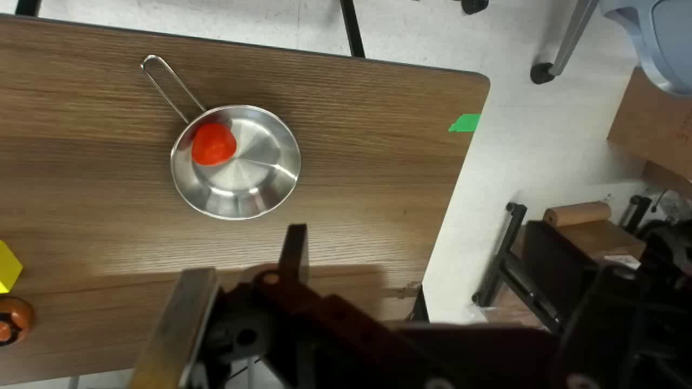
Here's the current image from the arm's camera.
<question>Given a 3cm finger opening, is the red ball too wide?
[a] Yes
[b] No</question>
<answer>[a]</answer>
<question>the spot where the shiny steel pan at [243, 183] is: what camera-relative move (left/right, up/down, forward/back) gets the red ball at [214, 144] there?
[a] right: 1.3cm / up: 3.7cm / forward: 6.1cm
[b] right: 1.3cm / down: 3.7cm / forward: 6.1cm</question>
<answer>[b]</answer>
